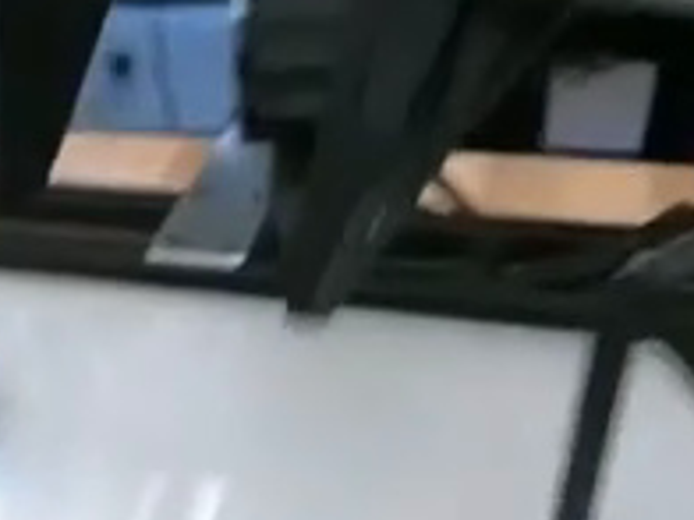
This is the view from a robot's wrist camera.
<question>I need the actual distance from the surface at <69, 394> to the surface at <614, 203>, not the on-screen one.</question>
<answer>30.9 cm</answer>
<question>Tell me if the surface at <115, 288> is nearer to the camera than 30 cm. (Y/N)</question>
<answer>N</answer>
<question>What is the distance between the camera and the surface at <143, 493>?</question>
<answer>45.2 cm</answer>
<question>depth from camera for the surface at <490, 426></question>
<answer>49.5 cm</answer>
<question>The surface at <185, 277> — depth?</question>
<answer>57.6 cm</answer>
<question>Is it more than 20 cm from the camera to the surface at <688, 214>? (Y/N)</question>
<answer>Y</answer>
